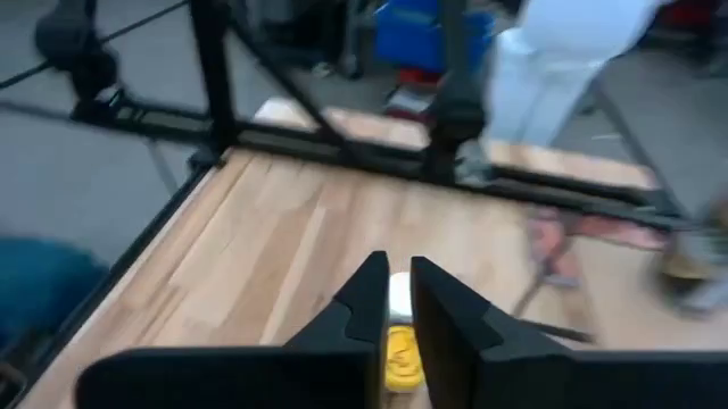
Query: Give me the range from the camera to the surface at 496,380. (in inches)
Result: 2.1in.
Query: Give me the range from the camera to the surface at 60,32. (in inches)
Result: 21.7in.
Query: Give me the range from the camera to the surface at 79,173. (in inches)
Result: 64.1in.
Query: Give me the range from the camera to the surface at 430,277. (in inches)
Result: 3.5in.
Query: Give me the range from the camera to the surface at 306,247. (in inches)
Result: 19.5in.
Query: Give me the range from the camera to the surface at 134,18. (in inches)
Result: 111.7in.
